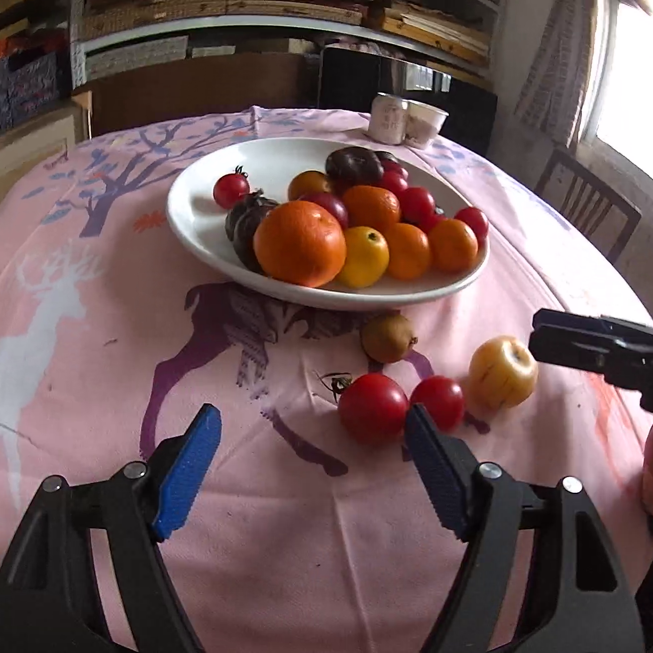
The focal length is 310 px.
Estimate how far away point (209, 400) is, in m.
0.14
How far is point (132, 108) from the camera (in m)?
0.76
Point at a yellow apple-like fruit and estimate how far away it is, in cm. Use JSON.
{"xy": [503, 372], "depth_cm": 13.6}
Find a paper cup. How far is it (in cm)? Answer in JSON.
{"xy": [427, 122], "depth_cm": 42.1}
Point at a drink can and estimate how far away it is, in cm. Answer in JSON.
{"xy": [388, 118], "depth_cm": 42.1}
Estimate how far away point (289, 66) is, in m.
0.85
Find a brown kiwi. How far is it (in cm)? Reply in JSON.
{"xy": [388, 338], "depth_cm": 15.2}
